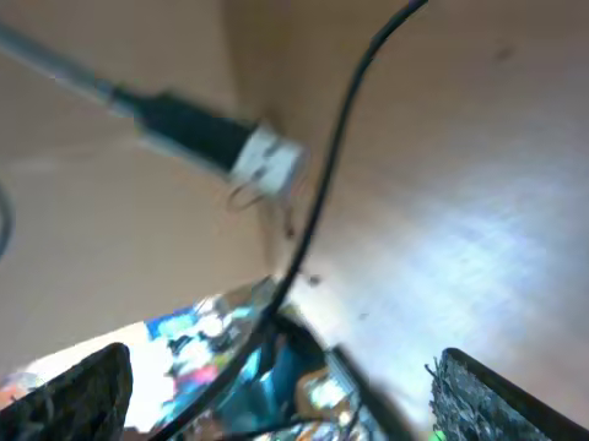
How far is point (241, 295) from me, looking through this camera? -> Its depth is about 245.3 cm.
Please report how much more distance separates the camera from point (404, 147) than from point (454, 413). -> Just about 24.7 cm.
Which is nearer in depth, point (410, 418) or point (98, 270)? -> That's point (410, 418).
